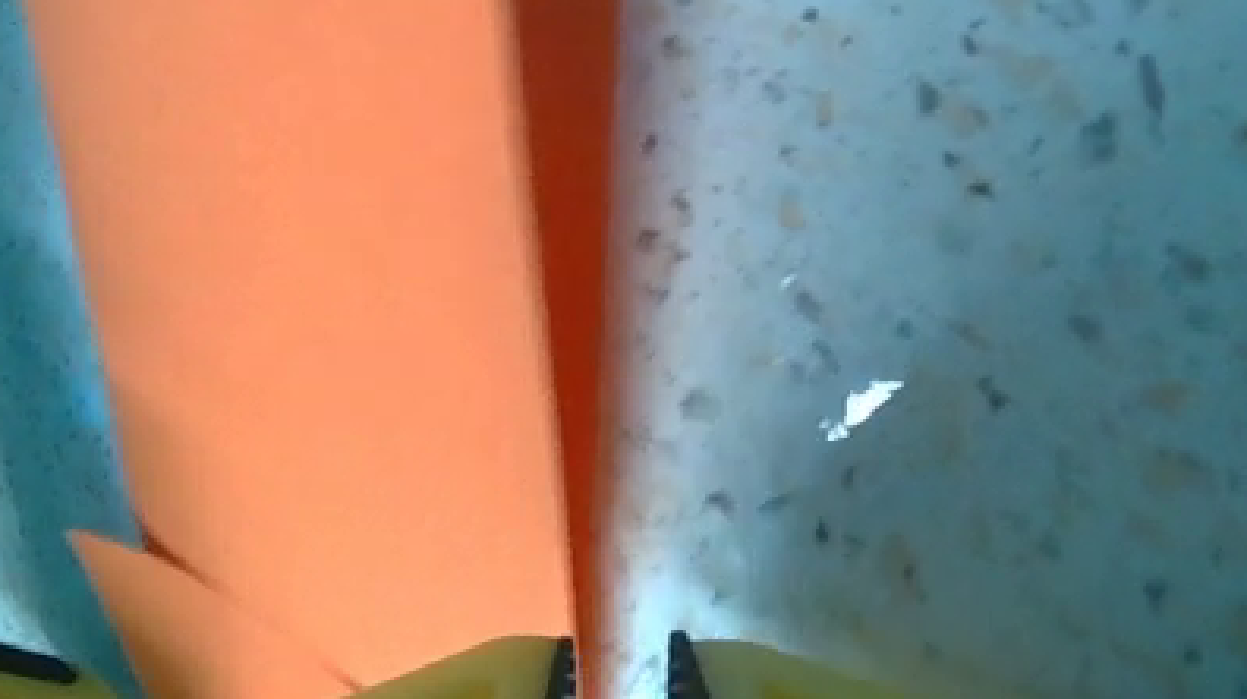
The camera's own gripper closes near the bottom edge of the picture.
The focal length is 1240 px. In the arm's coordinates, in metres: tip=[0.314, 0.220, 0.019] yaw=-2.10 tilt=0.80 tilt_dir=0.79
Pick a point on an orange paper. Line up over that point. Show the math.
Orange paper: pixel (332, 92)
Spot straight below the gripper: (730, 629)
Offset right in the picture ≈ -0.035 m
Offset up in the picture ≈ 0.042 m
Picture right, in the arm's axes = (cos(yaw), sin(yaw)) = (cos(-2.10), sin(-2.10)) = (-0.505, -0.863)
Picture up, in the arm's axes = (-sin(yaw), cos(yaw)) = (0.863, -0.505)
Move = offset right * picture right + offset up * picture up = -0.035 * (-0.505, -0.863) + 0.042 * (0.863, -0.505) = (0.054, 0.009) m
Goal = tip + move = (0.314, 0.220) + (0.054, 0.009) = (0.368, 0.229) m
Length of the move = sqrt(0.054^2 + 0.009^2) = 0.055 m
Already lined up (within 0.02 m)? 0.055 >= 0.02, so no
